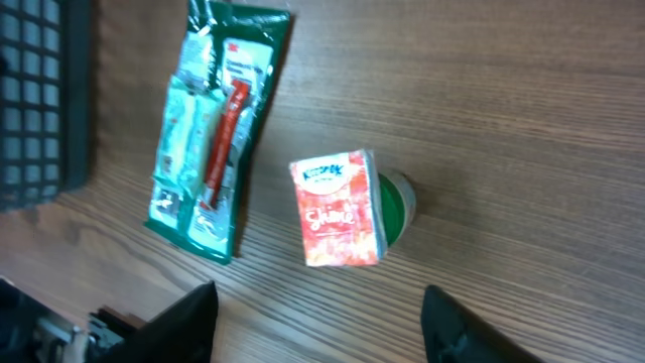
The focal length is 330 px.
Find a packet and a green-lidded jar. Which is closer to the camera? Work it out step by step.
Packet: at (335, 177), depth ≈ 21.0 cm
Green-lidded jar: at (397, 197), depth ≈ 23.5 cm
Comparison: 21.0 < 23.5
Closer: packet
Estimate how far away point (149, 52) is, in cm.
42.7
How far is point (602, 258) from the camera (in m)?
0.243
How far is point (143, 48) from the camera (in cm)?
43.1
